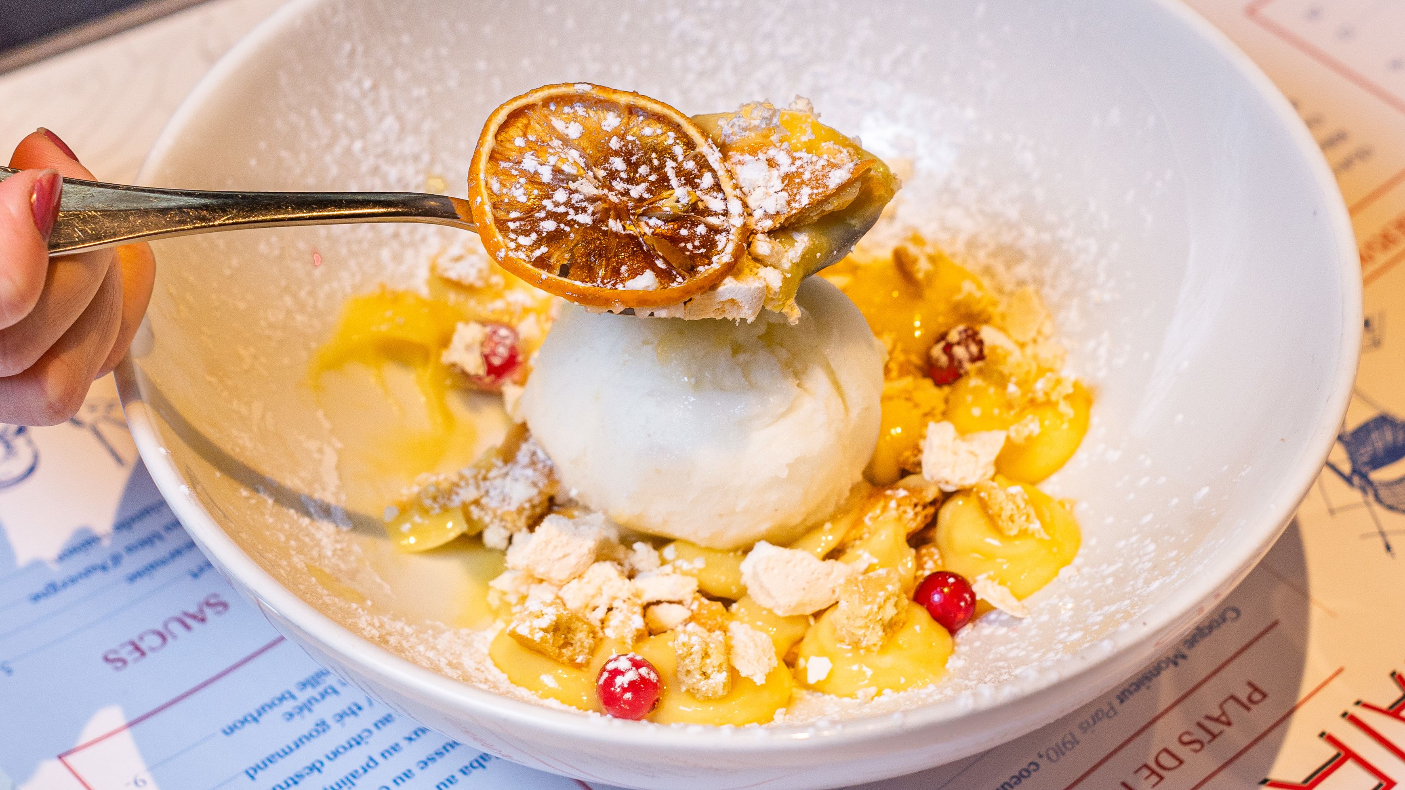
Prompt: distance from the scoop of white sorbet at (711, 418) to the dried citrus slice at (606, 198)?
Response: 4.7 cm

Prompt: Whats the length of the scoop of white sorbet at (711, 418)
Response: 6.3 cm

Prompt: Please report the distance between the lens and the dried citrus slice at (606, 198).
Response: 18.1 cm

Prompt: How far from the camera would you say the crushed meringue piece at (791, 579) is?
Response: 20.1 cm

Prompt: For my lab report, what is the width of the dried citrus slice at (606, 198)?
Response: 4.3 cm

